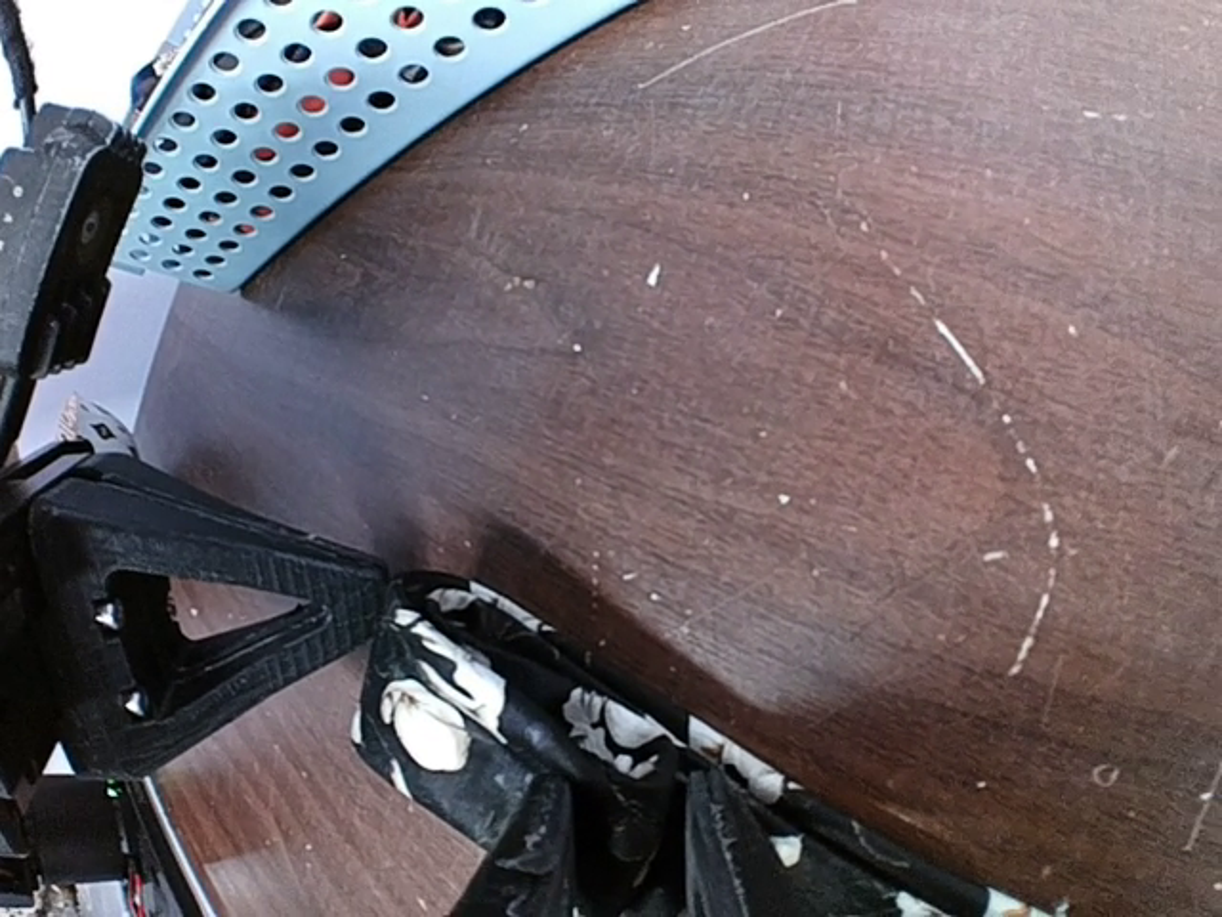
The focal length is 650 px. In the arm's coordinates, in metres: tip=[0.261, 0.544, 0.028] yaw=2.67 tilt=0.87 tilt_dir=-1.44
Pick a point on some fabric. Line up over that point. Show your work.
Fabric: pixel (608, 803)
Where the gripper would land: (630, 803)
Gap right in the image ≈ 0.002 m
Gap up in the image ≈ 0.002 m
Image right, in the arm's axes = (cos(yaw), sin(yaw)) = (cos(2.67), sin(2.67)) = (-0.891, 0.454)
Image up, in the arm's axes = (-sin(yaw), cos(yaw)) = (-0.454, -0.891)
Move = gap right * image right + gap up * image up = 0.002 * (-0.891, 0.454) + 0.002 * (-0.454, -0.891) = (-0.003, -0.001) m
Target = tip + move = (0.261, 0.544) + (-0.003, -0.001) = (0.258, 0.543) m
Length of the move = sqrt((-0.003)^2 + (-0.001)^2) = 0.003 m
Already lined up (within 0.02 m)? 0.003 < 0.02, so yes
